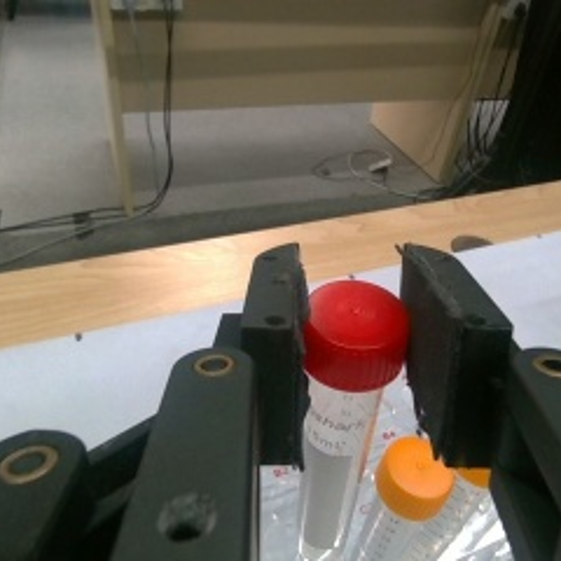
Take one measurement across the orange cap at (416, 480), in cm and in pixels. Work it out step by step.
Physical size ≈ 1.9 cm
Endpoints: (382, 463), (447, 496)
Size in pixels = sqrt((447 - 382)^2 + (496 - 463)^2) = 73 px
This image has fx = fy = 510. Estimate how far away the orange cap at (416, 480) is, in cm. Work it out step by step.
Depth = focal length * physical size / size in pixels = 510 * 1.9 / 73 = 13.3 cm
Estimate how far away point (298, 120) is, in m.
2.352
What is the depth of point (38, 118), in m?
2.085
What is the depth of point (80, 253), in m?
1.450
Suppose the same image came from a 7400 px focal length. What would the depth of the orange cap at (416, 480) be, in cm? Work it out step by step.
Depth = focal length * physical size / size in pixels = 7400 * 1.9 / 73 = 192.6 cm
